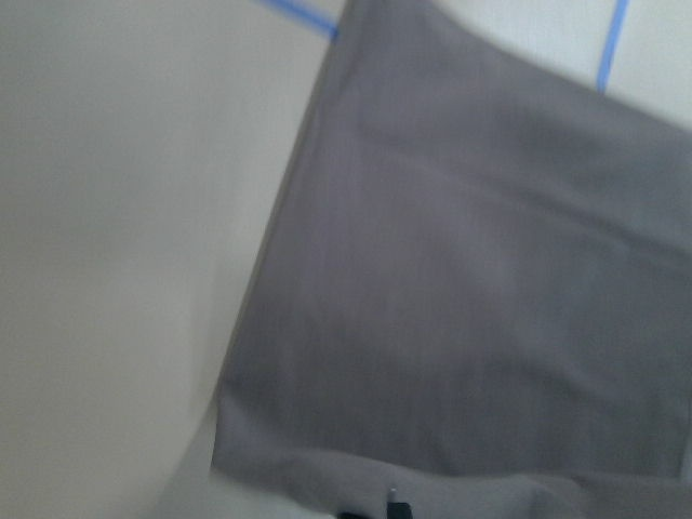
* **the surface at 164,52 range from camera:** 28.9 centimetres
* **the surface at 500,218 range from camera:** 32.8 centimetres
* **the surface at 569,26 range from camera:** 36.2 centimetres
* **the surface at 143,152 range from camera:** 27.9 centimetres
* **the surface at 349,141 range from camera:** 30.8 centimetres
* **the surface at 316,201 range from camera:** 29.8 centimetres
